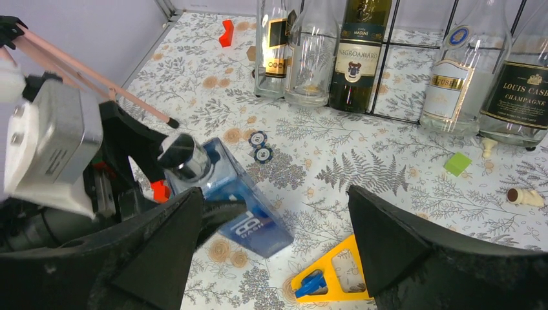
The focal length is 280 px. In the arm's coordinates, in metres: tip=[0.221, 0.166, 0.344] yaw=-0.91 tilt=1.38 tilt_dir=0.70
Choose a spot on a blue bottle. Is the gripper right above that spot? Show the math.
Blue bottle: at (202, 166)
Where the gripper would land: (328, 269)
Gap right in the image ≈ -0.072 m
Gap up in the image ≈ 0.049 m
Image right, in the arm's axes = (cos(yaw), sin(yaw)) = (cos(-0.91), sin(-0.91)) = (0.614, -0.790)
Image up, in the arm's axes = (-sin(yaw), cos(yaw)) = (0.790, 0.614)
Move = gap right · image right + gap up · image up = -0.072 · (0.614, -0.790) + 0.049 · (0.790, 0.614) = (-0.005, 0.087) m
Target = tip + move = (0.221, 0.166) + (-0.005, 0.087) = (0.216, 0.253) m
Length of the move = √((-0.005)² + 0.087²) = 0.087 m
Lined up (within 0.02 m)? 0.087 ≥ 0.02, so no
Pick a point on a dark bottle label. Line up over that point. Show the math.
Dark bottle label: at (518, 104)
Where the gripper would land: (328, 269)
Gap right in the image ≈ 0.292 m
Gap up in the image ≈ 0.198 m
Image right, in the arm's axes = (cos(yaw), sin(yaw)) = (cos(-0.91), sin(-0.91)) = (0.614, -0.790)
Image up, in the arm's axes = (-sin(yaw), cos(yaw)) = (0.790, 0.614)
Move = gap right · image right + gap up · image up = 0.292 · (0.614, -0.790) + 0.198 · (0.790, 0.614) = (0.336, -0.109) m
Target = tip + move = (0.221, 0.166) + (0.336, -0.109) = (0.557, 0.057) m
Length of the move = √(0.336² + (-0.109)²) = 0.353 m
Lined up before moving (within 0.02 m)? 0.353 ≥ 0.02, so no
